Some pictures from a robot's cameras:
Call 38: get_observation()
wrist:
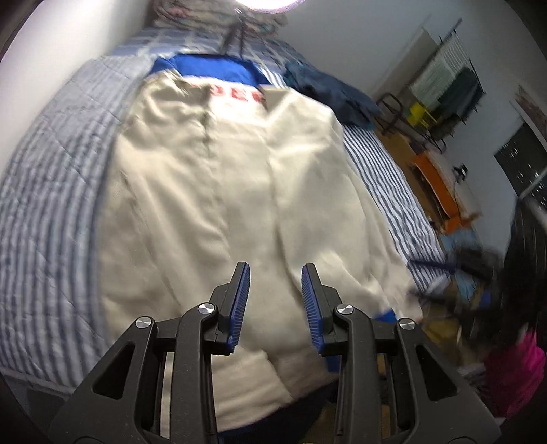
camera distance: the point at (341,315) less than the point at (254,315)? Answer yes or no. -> yes
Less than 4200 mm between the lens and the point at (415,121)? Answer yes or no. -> yes
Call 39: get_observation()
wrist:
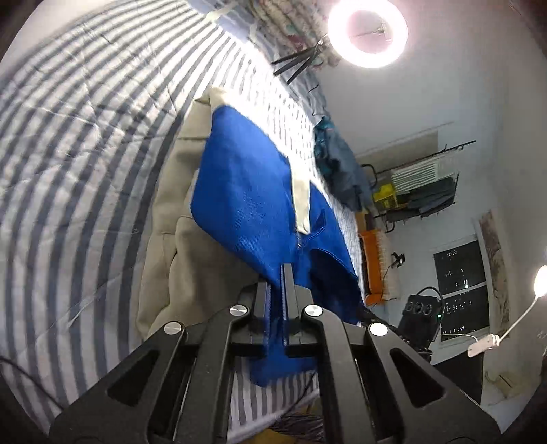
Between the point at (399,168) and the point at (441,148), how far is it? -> 912 mm
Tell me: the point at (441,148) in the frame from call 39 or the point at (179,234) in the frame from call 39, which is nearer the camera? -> the point at (179,234) in the frame from call 39
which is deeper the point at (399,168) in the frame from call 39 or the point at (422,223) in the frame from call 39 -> the point at (422,223) in the frame from call 39
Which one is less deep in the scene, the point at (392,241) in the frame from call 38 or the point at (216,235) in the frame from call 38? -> the point at (216,235) in the frame from call 38
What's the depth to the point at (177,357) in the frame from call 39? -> 52 mm
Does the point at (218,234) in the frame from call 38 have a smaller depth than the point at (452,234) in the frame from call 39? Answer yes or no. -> yes
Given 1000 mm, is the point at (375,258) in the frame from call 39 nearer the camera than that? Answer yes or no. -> no
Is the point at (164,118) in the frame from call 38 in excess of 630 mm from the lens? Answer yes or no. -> no
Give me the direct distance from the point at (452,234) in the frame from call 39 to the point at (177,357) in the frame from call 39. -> 3936 mm
